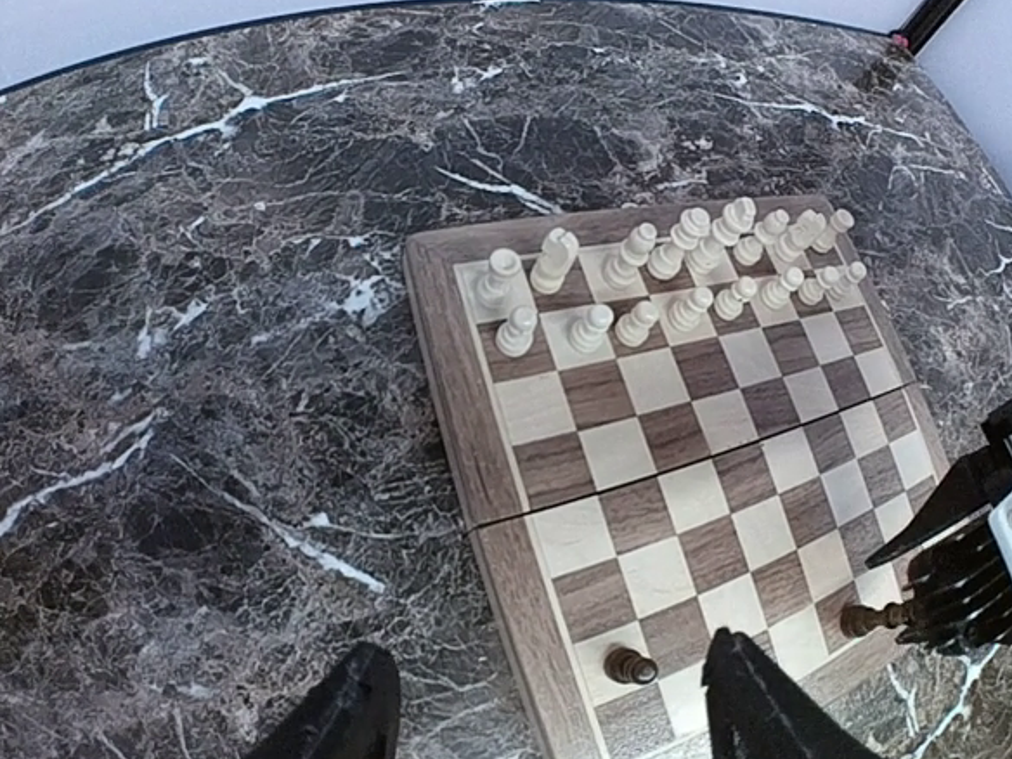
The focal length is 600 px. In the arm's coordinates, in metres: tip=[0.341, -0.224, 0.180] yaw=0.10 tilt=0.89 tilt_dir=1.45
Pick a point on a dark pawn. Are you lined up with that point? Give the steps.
Dark pawn: pixel (629, 666)
Going straight down, the gripper lands at: (453, 636)
Gap right in the image: about 0.063 m
Gap up in the image: about -0.011 m
Image right, in the arm's axes = (cos(yaw), sin(yaw)) = (cos(0.10), sin(0.10)) = (0.995, 0.100)
Image up, in the arm's axes = (-sin(yaw), cos(yaw)) = (-0.100, 0.995)
Move = gap right * image right + gap up * image up = 0.063 * (0.995, 0.100) + (-0.011) * (-0.100, 0.995) = (0.064, -0.005) m
Goal = tip + move = (0.341, -0.224) + (0.064, -0.005) = (0.405, -0.229) m
Length of the move = sqrt(0.064^2 + (-0.005)^2) = 0.064 m
Lined up (within 0.02 m)? 0.064 >= 0.02, so no
